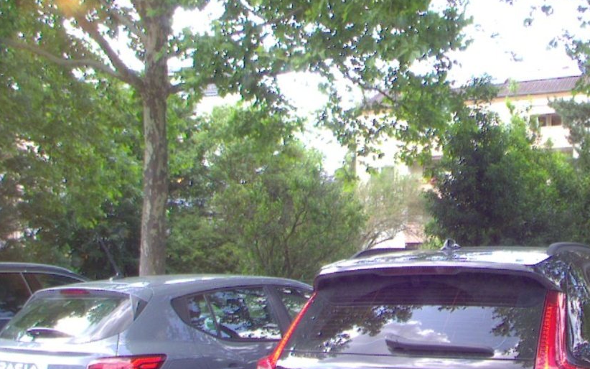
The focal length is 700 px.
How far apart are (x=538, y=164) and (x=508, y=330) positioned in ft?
52.4

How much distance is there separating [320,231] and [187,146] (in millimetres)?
20314

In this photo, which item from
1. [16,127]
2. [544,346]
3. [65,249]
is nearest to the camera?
[544,346]

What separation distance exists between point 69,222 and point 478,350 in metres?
27.7

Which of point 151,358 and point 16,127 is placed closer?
point 151,358

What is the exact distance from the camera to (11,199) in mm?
28572

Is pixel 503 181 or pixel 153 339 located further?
pixel 503 181

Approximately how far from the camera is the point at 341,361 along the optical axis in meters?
2.91

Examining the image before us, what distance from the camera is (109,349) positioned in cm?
421

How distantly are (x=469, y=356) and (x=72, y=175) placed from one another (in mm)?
23643

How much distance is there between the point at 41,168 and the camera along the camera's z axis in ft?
79.9

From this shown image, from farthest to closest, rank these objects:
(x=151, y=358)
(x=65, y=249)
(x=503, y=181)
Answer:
(x=65, y=249)
(x=503, y=181)
(x=151, y=358)

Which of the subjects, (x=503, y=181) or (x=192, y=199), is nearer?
(x=503, y=181)

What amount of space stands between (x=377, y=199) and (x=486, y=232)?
16.8 metres

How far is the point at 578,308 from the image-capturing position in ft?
9.52

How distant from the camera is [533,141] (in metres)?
18.2

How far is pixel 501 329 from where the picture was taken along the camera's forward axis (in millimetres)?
2941

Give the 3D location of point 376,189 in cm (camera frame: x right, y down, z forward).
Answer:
(371, 23, 3175)

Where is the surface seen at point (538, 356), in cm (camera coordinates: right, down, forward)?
(94, 63, 258)

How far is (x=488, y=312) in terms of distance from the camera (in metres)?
2.84

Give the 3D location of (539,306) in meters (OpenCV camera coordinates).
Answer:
(1.01, 0.47, 2.78)

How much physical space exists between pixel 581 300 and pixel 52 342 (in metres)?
3.05

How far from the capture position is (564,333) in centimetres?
276
